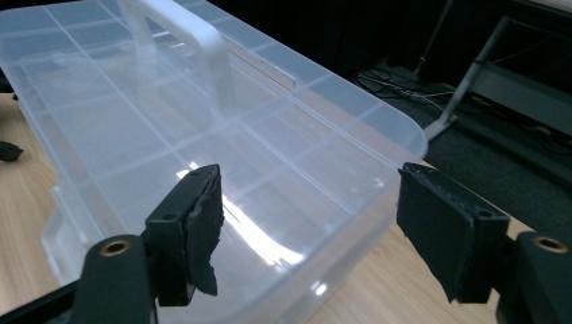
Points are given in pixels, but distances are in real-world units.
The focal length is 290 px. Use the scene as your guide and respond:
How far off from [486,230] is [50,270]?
13.55 inches

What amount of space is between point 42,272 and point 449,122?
177.9cm

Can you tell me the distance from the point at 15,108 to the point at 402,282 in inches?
22.04

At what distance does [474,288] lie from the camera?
0.071 metres

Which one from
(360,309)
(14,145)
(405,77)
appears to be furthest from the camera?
(405,77)

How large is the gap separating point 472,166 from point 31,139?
1.636 metres

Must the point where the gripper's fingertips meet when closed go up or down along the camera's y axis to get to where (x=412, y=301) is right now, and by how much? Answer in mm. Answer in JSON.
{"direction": "down", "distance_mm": 130}

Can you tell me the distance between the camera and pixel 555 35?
1.326m

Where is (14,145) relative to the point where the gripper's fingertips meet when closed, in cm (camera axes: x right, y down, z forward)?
(-32.8, -2.6, 23.1)

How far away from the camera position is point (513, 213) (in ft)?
4.091

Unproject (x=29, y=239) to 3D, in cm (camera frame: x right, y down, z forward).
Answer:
(-25.4, 7.7, 28.8)

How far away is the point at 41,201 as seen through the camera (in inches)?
12.56

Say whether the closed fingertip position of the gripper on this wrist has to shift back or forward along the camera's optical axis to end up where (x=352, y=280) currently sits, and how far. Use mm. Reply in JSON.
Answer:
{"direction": "forward", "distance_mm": 182}

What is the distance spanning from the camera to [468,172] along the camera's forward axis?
1.400 metres

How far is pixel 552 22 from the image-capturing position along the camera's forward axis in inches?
29.95

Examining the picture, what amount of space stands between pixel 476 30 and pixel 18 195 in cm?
204.7

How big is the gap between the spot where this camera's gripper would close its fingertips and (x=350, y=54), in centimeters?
173.2

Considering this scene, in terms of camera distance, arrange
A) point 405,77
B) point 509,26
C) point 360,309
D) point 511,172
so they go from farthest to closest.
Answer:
1. point 405,77
2. point 511,172
3. point 509,26
4. point 360,309

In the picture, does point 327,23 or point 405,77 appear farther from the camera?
point 405,77

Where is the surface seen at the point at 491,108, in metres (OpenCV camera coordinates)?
(1.255, -0.324, 1.770)

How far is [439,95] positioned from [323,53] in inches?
31.37

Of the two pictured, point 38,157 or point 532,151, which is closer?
point 38,157

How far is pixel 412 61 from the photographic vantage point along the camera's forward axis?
6.549 feet

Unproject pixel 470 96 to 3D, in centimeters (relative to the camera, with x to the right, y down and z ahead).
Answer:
(114.0, -40.4, 179.8)

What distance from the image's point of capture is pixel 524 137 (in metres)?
1.637

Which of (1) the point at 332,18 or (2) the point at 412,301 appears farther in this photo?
(1) the point at 332,18

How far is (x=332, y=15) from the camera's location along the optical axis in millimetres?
1415
